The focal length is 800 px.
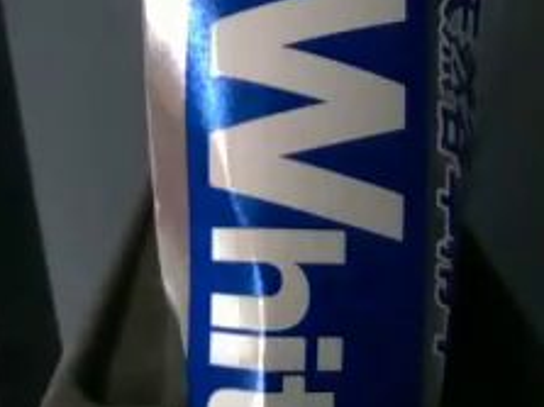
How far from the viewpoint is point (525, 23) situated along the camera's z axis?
33.3 cm

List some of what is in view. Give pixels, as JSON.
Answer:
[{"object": "held box", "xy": [320, 247]}]

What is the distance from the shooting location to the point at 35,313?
0.234m

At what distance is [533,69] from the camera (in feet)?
1.065

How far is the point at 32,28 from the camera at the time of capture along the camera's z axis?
0.921 feet

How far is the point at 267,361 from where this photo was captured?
0.073 meters

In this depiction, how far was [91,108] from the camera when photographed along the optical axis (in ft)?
0.888

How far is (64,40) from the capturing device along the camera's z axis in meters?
0.281

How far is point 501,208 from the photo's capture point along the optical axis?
11.61 inches
